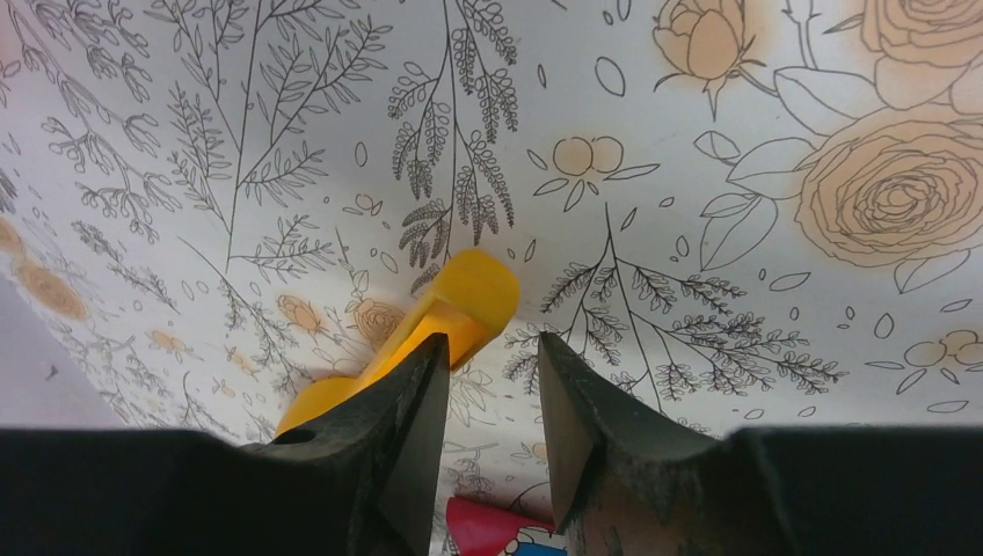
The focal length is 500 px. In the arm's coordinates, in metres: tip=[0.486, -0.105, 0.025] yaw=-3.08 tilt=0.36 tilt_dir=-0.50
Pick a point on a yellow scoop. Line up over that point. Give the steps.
Yellow scoop: at (465, 307)
Going straight down, the gripper lands at: (498, 334)
Error right in the picture ≈ -0.009 m
Error up in the picture ≈ 0.010 m
Picture right, in the arm's axes = (cos(yaw), sin(yaw)) = (cos(-3.08), sin(-3.08)) = (-0.998, -0.062)
Picture up, in the arm's axes = (-sin(yaw), cos(yaw)) = (0.062, -0.998)
Move = error right × picture right + error up × picture up = -0.009 × (-0.998, -0.062) + 0.010 × (0.062, -0.998) = (0.010, -0.009) m
Goal = tip + move = (0.486, -0.105) + (0.010, -0.009) = (0.496, -0.114) m
Distance to move = √(0.010² + (-0.009)²) = 0.013 m
Lined up already (within 0.02 m)? 0.013 < 0.02, so yes
